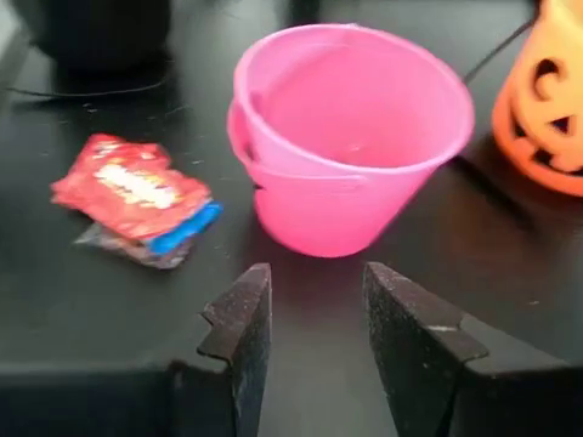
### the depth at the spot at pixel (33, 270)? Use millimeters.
268 millimeters

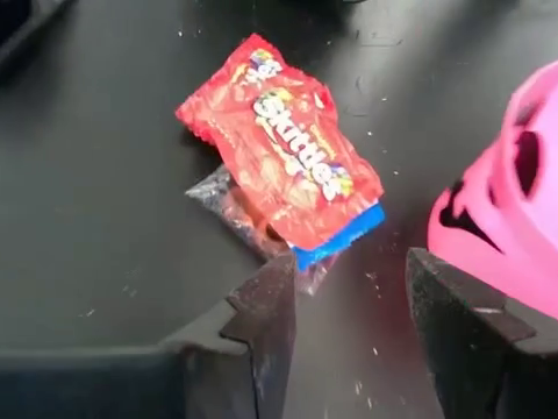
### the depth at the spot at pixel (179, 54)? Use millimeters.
224 millimeters

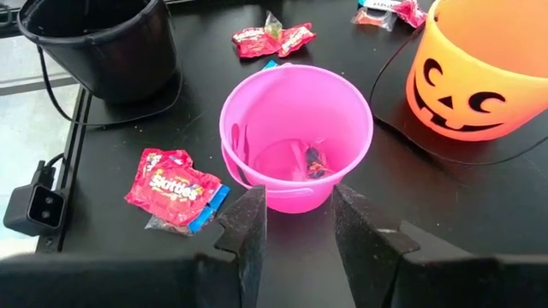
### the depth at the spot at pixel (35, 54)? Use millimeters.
1818 millimeters

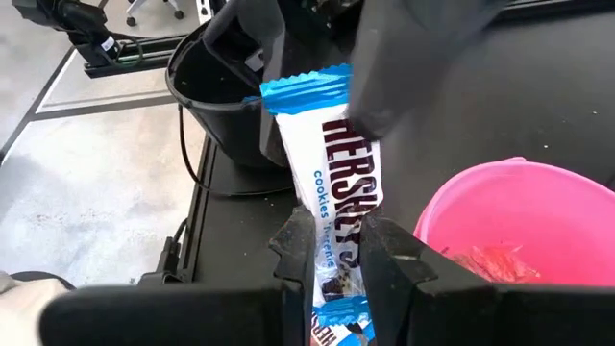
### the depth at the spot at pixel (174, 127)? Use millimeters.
1672 millimeters

